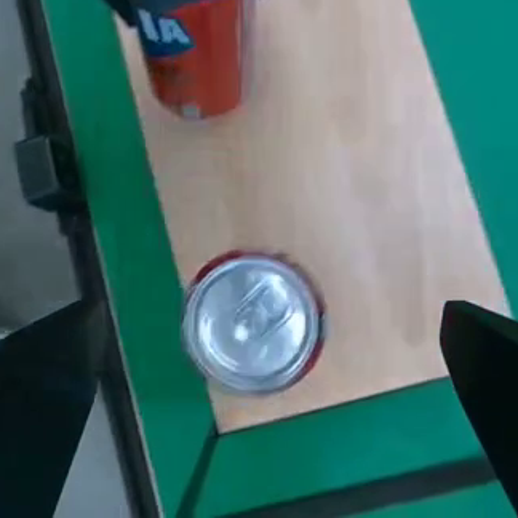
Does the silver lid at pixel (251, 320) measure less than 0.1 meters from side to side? Yes
